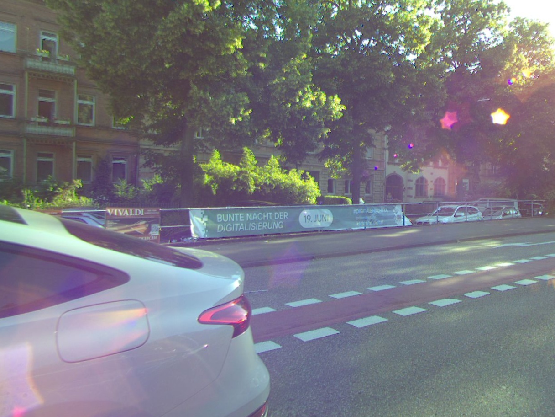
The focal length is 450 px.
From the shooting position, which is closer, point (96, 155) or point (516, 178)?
point (96, 155)

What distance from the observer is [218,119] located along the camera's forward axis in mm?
15149

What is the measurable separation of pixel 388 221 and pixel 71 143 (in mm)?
21226

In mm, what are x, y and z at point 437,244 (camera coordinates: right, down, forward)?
(4421, 965, 12131)

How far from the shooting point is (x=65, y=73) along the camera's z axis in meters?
28.3

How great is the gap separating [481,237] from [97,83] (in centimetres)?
1689

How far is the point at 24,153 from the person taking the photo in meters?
28.6

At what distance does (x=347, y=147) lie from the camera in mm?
26522

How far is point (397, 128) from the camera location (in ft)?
77.2

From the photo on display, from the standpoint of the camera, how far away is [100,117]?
3083 cm

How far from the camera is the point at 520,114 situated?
3073cm

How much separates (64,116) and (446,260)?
27.0 m

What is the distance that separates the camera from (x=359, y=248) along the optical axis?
433 inches

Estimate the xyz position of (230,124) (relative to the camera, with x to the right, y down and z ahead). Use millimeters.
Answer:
(-1497, -2658, 15158)

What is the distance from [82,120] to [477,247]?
26.9 meters

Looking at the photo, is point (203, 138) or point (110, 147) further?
point (110, 147)

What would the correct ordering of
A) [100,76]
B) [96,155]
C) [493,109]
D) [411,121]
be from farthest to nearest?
[96,155] > [493,109] > [411,121] > [100,76]

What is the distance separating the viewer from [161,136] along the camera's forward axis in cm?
2039

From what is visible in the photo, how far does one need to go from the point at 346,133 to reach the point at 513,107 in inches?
745

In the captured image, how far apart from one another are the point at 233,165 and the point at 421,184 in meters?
28.8

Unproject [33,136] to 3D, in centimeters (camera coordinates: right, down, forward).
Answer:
(-1369, -396, 2763)

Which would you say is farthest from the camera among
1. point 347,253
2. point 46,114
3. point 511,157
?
point 511,157

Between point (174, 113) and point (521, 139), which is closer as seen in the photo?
point (174, 113)
